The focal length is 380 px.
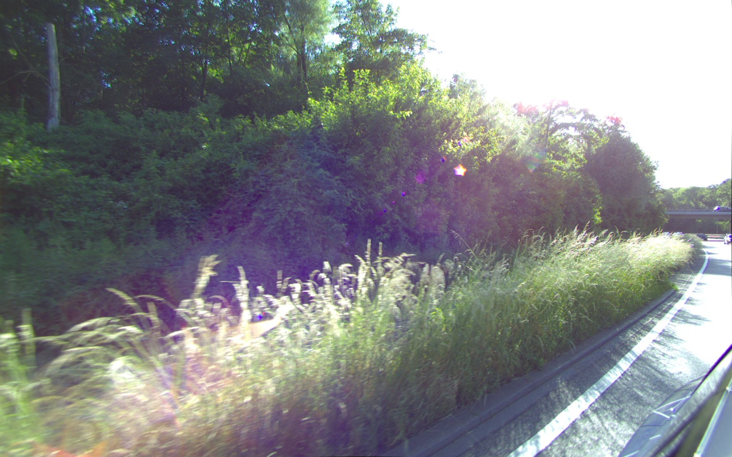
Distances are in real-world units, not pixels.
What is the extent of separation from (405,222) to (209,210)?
4660 millimetres

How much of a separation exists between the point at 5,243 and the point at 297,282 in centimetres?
417

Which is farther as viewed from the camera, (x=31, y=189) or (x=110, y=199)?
(x=110, y=199)

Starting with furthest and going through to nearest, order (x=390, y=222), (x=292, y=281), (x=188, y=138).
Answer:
(x=188, y=138) > (x=390, y=222) > (x=292, y=281)

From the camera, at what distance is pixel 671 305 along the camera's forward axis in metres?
7.77

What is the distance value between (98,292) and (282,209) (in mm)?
3102

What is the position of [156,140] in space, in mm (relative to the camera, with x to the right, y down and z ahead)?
(-6097, -2408, 11279)

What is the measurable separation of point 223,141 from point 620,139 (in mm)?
44162

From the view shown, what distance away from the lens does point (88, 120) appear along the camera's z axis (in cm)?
1308

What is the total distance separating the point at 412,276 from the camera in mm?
8391

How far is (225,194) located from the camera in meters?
8.97

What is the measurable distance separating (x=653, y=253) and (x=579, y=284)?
480cm

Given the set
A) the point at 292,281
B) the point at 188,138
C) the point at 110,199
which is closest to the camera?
the point at 292,281

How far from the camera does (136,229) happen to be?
7104 millimetres

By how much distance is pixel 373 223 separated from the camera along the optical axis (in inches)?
382

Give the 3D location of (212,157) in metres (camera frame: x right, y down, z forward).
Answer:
(-3.69, -1.58, 9.39)

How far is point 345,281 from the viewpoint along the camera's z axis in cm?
695

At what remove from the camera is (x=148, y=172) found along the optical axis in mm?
8739

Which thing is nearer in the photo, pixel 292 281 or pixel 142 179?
pixel 292 281

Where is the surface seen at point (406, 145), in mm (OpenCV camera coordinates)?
(1229, -2049, 10213)

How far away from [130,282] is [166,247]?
102 cm

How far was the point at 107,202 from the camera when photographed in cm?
720

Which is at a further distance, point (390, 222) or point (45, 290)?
point (390, 222)
